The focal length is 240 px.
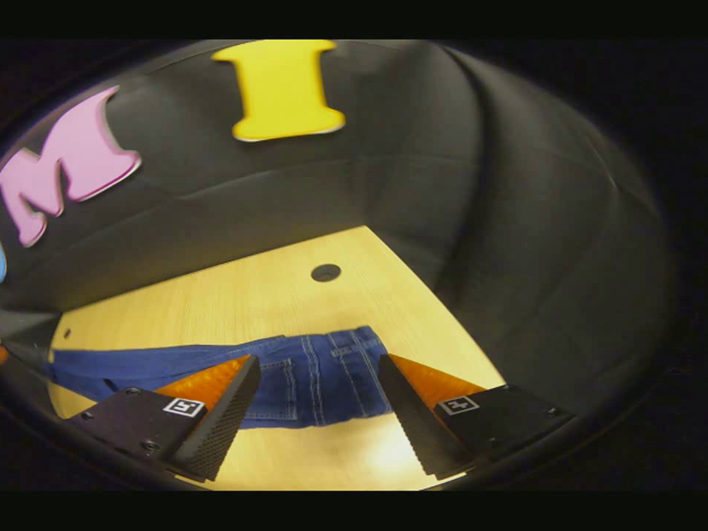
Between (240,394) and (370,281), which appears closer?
(240,394)

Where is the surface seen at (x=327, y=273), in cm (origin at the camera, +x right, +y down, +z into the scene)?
(-4.6, 1.7, 40.4)

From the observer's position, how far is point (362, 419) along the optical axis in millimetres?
212

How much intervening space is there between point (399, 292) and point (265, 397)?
0.256 m

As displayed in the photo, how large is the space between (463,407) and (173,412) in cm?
11.5

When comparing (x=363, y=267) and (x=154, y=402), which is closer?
(x=154, y=402)

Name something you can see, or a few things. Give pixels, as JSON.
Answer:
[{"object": "jeans", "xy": [316, 377]}]

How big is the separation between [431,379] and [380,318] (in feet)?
0.729

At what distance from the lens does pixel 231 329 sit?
0.321m

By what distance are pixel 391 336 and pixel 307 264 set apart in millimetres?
214

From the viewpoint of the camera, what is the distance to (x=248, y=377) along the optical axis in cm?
11.8

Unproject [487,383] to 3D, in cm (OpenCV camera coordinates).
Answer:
(18.7, 17.3, 24.2)

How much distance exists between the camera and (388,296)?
36.1 cm

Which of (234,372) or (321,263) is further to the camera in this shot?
(321,263)

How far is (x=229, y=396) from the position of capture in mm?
84

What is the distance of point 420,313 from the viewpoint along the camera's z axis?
335mm

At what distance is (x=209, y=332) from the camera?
31.4 cm

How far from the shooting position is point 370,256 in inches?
17.08
